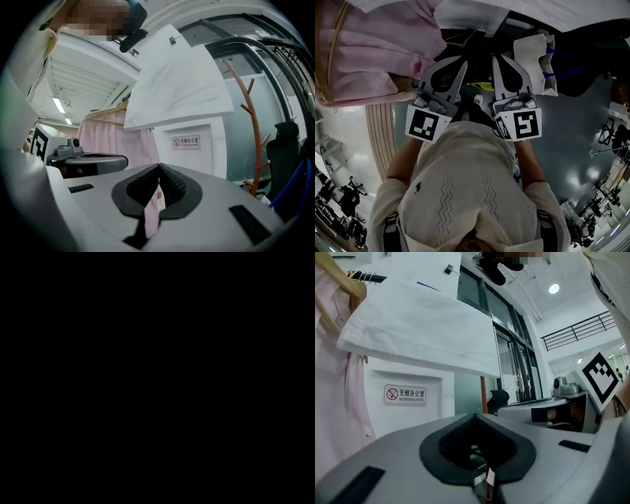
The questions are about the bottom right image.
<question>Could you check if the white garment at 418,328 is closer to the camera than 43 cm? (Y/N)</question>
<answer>Y</answer>
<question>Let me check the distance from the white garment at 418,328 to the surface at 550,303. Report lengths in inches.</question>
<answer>~230.8 in</answer>
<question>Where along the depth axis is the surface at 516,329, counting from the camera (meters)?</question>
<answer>Roughly 2.915 m from the viewpoint.</answer>
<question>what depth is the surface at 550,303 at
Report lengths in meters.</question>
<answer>About 2.948 m.</answer>
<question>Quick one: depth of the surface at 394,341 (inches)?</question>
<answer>5.6 in.</answer>
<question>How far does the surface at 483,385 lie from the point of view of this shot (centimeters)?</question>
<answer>That's 65.9 cm.</answer>
